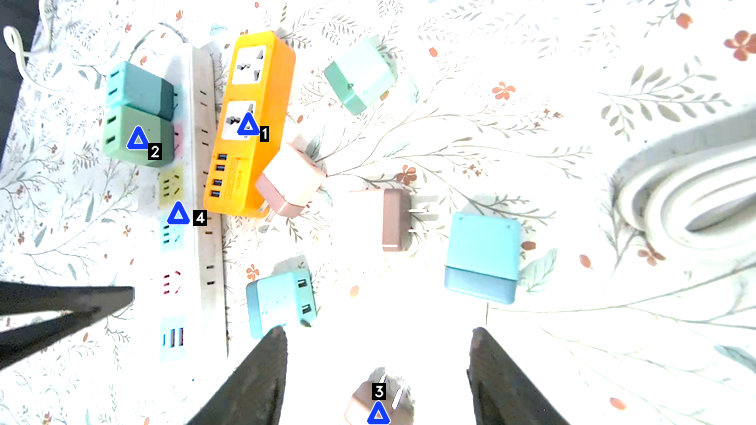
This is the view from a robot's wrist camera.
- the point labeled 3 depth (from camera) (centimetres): 18.2
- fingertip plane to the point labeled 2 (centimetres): 18.0
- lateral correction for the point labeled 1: left
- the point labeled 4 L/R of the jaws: left
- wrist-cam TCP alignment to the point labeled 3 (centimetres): 0.2 to the left, 11.6 down
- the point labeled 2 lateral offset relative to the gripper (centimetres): 21.6 to the left
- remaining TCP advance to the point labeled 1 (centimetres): 18.5
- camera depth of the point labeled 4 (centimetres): 26.8
